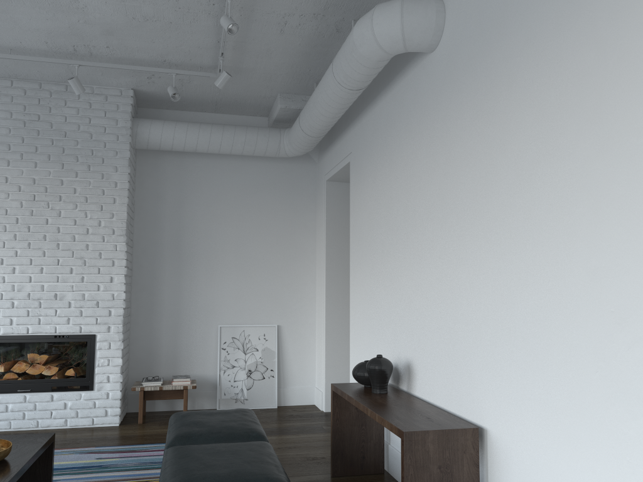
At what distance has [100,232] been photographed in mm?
5259

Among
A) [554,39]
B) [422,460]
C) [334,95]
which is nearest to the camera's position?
[554,39]

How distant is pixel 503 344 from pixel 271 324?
3.88 meters

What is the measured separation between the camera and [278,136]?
585 cm

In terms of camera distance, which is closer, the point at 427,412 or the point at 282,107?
the point at 427,412

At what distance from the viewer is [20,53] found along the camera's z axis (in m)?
4.67

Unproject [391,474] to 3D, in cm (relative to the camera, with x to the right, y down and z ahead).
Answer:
(48, 160, 381)

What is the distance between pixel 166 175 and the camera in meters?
6.03

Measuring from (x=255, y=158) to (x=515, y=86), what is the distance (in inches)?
162

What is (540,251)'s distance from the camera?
2.27 metres

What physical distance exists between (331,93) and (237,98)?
6.08 ft

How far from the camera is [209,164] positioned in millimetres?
6144

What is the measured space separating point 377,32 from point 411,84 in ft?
1.68

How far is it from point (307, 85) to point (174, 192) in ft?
6.17

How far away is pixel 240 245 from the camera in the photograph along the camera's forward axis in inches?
242

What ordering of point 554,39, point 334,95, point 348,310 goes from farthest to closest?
point 348,310
point 334,95
point 554,39

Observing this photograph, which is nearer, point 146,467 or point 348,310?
point 146,467

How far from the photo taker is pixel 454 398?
2.97 meters

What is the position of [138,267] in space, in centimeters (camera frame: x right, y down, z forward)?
(-193, 28, 588)

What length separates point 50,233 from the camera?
5.17 m

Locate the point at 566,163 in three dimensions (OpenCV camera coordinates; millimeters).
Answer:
(934, -296, 2127)

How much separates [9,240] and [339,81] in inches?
133

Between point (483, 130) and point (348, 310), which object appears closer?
point (483, 130)
